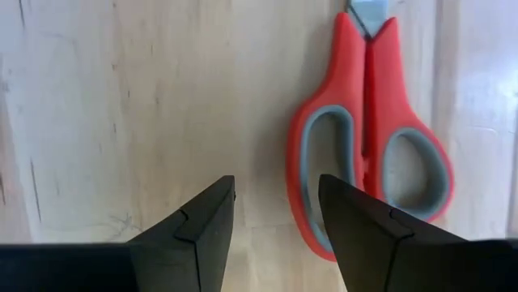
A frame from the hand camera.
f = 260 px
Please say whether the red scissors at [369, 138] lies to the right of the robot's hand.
yes

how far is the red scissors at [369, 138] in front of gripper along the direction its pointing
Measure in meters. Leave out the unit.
0.01

